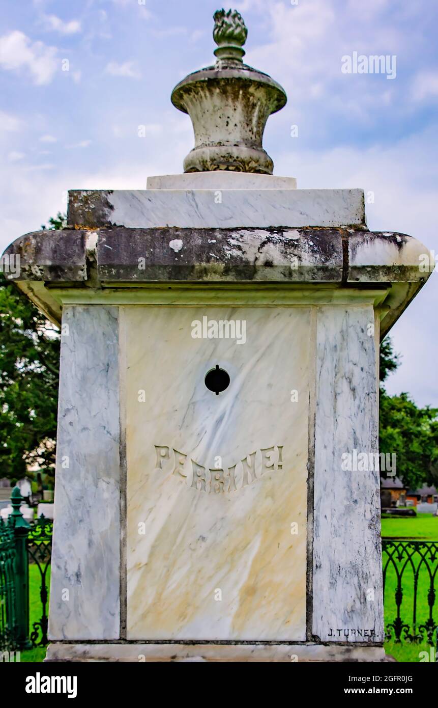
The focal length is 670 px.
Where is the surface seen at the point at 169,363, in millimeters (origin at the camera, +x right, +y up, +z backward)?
(-214, -41, -2906)

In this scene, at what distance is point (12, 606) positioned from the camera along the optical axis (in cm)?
599

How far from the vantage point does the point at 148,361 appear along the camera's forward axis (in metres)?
2.91

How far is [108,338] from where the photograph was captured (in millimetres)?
2924

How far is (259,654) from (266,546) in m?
0.43

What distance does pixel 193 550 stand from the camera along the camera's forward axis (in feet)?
9.31

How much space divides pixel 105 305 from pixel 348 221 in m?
1.15

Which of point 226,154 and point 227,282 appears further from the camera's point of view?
point 226,154

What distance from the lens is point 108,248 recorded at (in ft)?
9.07

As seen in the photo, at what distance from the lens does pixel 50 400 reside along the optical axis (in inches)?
909

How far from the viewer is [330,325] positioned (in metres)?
2.92

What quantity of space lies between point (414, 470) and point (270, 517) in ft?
131

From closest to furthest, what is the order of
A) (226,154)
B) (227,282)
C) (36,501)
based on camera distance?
(227,282) → (226,154) → (36,501)

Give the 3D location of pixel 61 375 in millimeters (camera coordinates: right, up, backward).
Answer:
(-682, -93, -2895)

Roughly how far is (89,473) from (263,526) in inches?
30.5

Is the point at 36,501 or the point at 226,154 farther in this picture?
the point at 36,501

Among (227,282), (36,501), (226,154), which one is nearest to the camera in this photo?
(227,282)

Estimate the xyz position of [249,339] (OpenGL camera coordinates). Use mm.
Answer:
(131, 61, -2924)

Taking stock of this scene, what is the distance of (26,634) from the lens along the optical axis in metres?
6.34

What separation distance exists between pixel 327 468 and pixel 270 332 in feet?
2.08

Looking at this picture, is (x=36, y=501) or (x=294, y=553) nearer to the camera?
(x=294, y=553)

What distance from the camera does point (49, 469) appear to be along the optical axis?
25.3 m

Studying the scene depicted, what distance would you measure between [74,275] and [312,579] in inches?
64.0
